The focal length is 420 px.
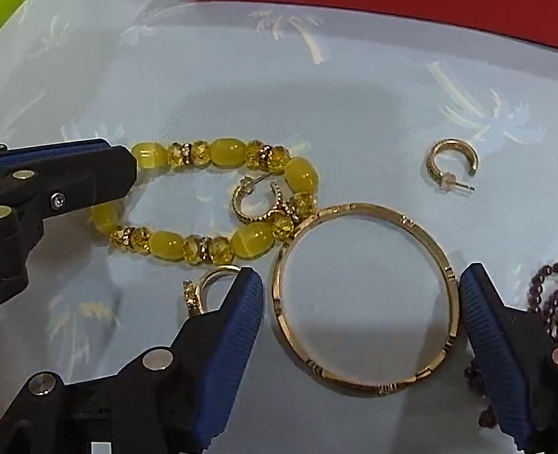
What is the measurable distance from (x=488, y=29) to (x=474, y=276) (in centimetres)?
11.8

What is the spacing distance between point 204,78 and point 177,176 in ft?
0.165

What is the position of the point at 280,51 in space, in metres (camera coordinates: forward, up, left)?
(0.175, 0.077, 0.001)

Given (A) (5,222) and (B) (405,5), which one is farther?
(B) (405,5)

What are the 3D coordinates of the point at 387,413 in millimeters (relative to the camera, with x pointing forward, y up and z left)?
(108, -53, -28)

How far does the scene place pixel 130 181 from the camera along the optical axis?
0.145 meters

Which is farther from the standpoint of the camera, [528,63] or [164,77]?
[164,77]

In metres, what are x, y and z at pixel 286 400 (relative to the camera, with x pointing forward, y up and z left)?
(0.116, -0.051, -0.001)

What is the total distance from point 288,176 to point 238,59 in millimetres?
71

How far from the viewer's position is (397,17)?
16.9cm

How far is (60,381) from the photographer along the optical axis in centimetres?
7.7

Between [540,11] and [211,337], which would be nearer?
[211,337]

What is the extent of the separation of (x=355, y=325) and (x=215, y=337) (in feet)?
0.154

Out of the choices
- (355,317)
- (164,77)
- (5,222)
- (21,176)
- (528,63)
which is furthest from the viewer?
(164,77)

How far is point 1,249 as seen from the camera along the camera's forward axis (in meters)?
0.076

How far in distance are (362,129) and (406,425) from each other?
10.2 cm

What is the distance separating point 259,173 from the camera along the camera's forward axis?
0.494 feet

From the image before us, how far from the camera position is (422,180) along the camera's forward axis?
135 millimetres

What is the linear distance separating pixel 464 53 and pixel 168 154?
12.9cm

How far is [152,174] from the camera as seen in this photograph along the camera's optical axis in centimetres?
16.2

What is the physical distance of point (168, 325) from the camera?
13.4 cm

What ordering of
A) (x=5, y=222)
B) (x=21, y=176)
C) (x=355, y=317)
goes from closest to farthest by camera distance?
(x=5, y=222) → (x=21, y=176) → (x=355, y=317)

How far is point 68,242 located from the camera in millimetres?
158
